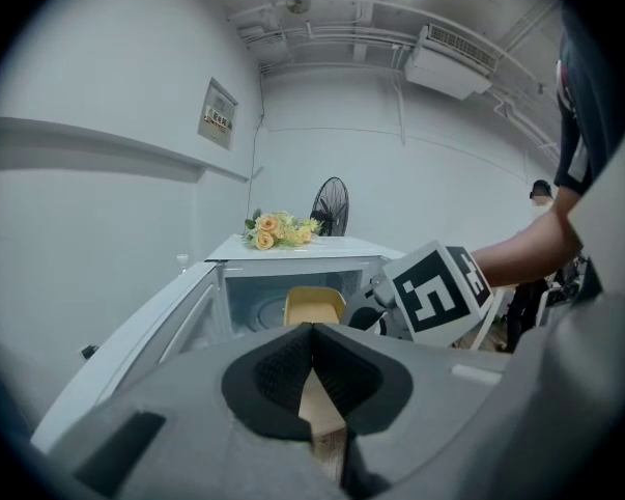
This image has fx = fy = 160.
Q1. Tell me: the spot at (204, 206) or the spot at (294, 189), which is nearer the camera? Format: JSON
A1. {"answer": "spot at (204, 206)"}

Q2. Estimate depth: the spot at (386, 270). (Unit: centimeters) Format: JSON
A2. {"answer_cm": 15}

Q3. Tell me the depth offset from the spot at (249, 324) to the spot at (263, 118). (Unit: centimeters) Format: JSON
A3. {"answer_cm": 123}

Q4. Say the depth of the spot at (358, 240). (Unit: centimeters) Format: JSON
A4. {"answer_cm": 55}

